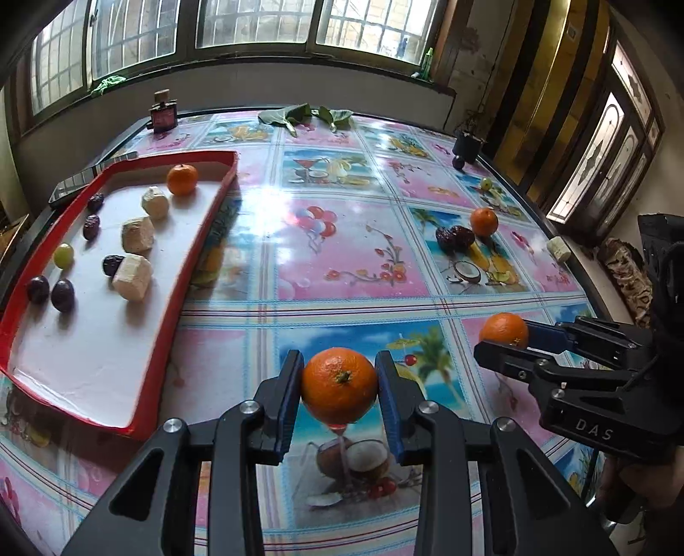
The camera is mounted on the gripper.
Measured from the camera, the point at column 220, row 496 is 4.2 cm away.
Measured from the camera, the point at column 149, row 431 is 10.1 cm away.
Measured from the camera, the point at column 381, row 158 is 37.7 cm away.
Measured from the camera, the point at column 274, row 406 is 7.9 cm away.
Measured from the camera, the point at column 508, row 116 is 95.5 cm away.
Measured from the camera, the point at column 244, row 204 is 24.7 cm away.
